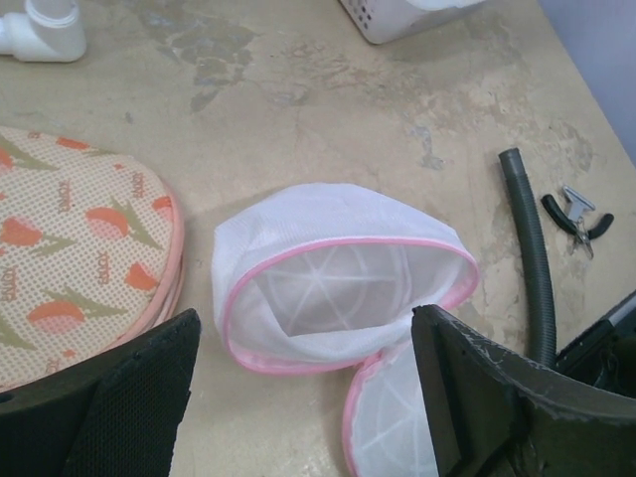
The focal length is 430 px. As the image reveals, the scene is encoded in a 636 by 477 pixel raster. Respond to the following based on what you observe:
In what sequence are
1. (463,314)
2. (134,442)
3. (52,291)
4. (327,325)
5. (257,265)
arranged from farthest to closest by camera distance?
(463,314) → (327,325) → (52,291) → (257,265) → (134,442)

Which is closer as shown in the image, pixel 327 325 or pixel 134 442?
pixel 134 442

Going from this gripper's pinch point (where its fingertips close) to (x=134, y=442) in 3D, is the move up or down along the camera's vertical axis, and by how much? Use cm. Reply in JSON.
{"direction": "down", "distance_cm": 2.1}

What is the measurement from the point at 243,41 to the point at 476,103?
28.8 cm

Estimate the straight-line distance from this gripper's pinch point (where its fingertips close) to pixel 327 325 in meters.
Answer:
0.220

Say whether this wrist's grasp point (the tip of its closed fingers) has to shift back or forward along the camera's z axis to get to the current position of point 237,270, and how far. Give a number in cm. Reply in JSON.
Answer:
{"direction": "forward", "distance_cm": 10.5}

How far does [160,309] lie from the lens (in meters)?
0.305

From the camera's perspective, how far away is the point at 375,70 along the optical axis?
47.9 cm

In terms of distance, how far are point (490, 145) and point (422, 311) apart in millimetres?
426

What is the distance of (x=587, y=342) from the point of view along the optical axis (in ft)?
1.520

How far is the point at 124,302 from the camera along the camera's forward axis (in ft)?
0.961

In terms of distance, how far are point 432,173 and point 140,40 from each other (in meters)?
0.313

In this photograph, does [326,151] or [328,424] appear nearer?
[328,424]

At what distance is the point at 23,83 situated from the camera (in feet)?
1.120

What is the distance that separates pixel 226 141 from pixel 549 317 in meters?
0.362

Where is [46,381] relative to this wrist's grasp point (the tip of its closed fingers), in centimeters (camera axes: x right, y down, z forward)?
(-5.3, 0.2, -6.1)

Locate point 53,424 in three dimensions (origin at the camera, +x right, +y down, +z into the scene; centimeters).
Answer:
(-4.4, 3.1, 7.2)

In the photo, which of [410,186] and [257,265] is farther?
[410,186]

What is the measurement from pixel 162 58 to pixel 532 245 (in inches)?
16.39

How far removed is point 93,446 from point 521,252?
470mm

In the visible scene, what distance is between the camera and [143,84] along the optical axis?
0.376 metres

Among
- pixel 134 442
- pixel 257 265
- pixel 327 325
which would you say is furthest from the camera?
pixel 327 325

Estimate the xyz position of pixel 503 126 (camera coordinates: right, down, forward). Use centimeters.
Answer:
(23.4, -14.0, 52.7)

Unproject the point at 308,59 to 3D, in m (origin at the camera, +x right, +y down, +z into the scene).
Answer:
(-0.010, -0.188, 0.450)

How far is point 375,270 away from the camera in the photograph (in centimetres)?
38.6

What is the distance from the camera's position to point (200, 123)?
384 mm

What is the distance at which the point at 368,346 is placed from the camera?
0.924 ft
